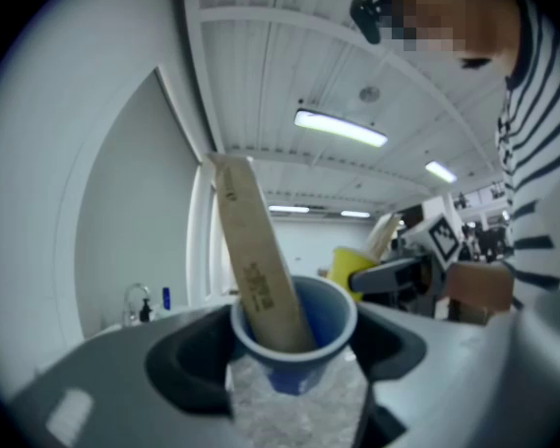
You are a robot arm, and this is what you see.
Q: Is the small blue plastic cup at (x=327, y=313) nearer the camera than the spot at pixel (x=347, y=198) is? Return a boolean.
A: true
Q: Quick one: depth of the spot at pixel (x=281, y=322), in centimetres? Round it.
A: It's roughly 10 centimetres from the lens.
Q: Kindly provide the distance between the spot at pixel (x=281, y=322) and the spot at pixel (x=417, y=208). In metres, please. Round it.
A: About 6.45 metres, straight-line.
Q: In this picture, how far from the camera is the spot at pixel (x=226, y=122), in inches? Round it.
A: About 68 inches from the camera.
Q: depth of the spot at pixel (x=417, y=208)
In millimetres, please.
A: That's 4133 millimetres.
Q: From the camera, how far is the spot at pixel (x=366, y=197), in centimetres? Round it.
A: 421 centimetres or so.
